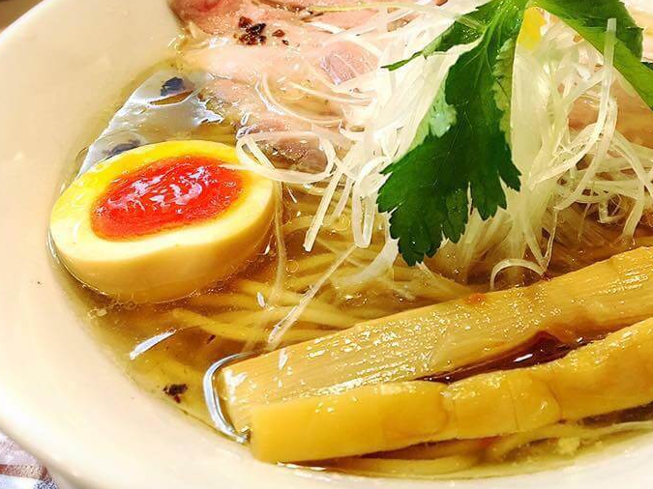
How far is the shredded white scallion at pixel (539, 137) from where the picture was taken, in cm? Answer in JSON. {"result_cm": 25.0}
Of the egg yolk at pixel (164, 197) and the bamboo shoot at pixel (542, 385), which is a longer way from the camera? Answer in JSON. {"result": "egg yolk"}
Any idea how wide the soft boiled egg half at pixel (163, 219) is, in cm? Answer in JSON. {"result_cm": 3.6}
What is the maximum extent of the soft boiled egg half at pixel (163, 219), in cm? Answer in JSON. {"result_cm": 5.3}
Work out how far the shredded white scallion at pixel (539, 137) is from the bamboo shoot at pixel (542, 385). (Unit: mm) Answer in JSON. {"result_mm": 59}
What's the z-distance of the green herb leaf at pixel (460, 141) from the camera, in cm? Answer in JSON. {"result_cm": 22.7}
